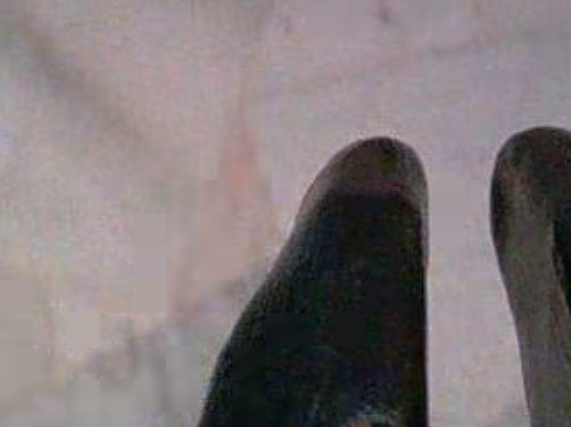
- Tell me the distance between the camera and the point at (25, 270). (in m)
- 0.742 meters
- Tell me the distance between the camera and the point at (327, 30). (in m)
- 0.667 meters
- Tell me the distance between the camera and the point at (401, 100). (in m)
- 0.648 meters
- Tell me the distance between the camera and the point at (237, 79). (in m)
- 0.689 meters
- Tell me the distance between the camera and the point at (34, 212). (in m)
- 0.742 meters
- Tell me the distance between the camera and the point at (493, 75). (in m)
- 0.625 meters
